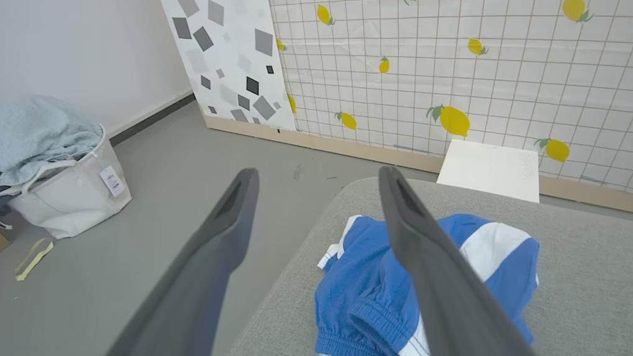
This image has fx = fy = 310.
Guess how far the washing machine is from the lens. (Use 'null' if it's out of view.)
null
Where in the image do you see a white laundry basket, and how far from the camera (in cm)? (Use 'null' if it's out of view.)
(67, 192), 96.7cm
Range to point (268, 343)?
The scene depth at point (268, 343) is 32.5cm.
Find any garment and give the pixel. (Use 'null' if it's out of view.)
(369, 310)
